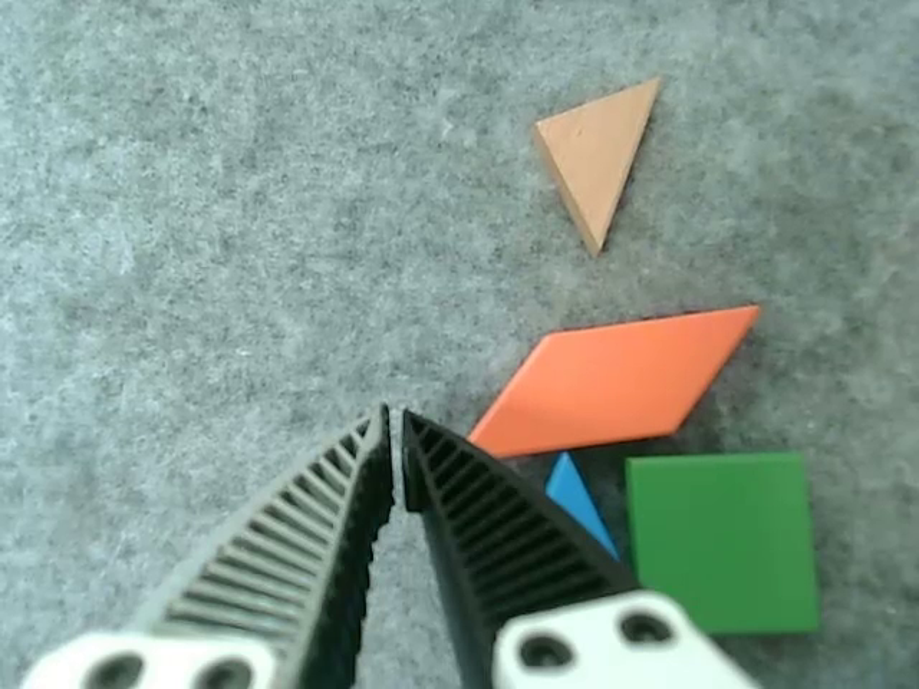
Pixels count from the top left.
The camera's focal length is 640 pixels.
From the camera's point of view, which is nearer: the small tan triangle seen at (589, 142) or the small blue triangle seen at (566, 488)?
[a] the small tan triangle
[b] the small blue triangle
[b]

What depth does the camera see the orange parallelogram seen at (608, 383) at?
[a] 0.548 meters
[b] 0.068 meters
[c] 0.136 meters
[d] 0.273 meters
[c]

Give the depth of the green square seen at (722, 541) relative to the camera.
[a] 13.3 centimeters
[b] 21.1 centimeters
[a]

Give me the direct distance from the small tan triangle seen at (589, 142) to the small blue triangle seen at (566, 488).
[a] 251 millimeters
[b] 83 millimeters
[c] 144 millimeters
[b]

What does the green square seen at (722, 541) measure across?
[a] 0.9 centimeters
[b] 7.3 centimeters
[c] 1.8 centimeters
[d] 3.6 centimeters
[d]

